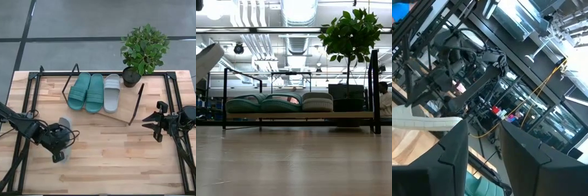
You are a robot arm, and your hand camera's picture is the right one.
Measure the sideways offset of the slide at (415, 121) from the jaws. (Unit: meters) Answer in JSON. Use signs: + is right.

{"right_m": -0.153}

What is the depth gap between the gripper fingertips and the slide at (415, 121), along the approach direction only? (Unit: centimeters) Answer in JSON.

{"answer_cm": 30.6}

